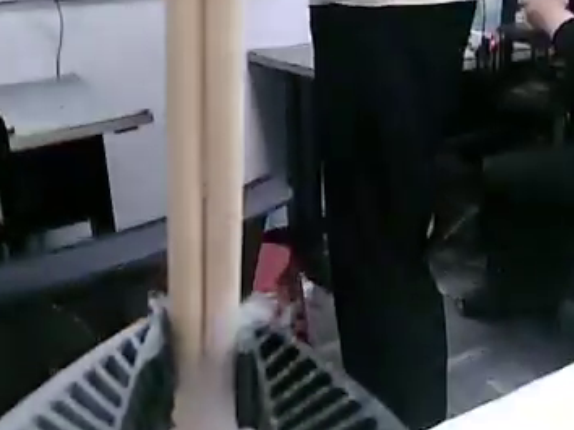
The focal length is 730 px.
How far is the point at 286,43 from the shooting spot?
2.220 metres

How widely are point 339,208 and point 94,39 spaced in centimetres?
149.9

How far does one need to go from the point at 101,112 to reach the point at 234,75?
1.750 m

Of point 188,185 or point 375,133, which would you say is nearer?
point 188,185

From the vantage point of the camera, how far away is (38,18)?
2187 millimetres

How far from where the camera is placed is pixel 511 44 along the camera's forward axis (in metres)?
1.753

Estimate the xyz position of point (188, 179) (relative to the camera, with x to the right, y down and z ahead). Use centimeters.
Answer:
(-1.6, -0.6, 11.5)

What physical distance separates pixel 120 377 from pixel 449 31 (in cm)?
93.2

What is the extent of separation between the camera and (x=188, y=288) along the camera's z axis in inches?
4.81

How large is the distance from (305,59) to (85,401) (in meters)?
1.977

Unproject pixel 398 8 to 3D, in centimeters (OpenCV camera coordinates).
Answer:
(14.0, -26.2, 93.7)

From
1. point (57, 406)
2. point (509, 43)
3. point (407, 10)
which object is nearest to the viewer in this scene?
point (57, 406)

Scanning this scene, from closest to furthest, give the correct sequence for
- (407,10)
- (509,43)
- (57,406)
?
(57,406) → (407,10) → (509,43)

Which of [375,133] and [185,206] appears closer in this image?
[185,206]

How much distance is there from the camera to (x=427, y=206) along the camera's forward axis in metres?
1.063

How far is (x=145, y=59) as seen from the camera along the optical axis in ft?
7.848

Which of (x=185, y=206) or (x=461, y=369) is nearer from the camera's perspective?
(x=185, y=206)

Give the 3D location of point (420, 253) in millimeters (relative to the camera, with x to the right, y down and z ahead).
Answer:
(195, 57, 1099)

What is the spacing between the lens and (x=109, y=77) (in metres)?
2.349

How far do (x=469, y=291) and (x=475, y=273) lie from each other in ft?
0.181

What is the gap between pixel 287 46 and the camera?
87.19 inches

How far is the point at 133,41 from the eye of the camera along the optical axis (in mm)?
2358

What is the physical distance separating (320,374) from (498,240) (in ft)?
5.902
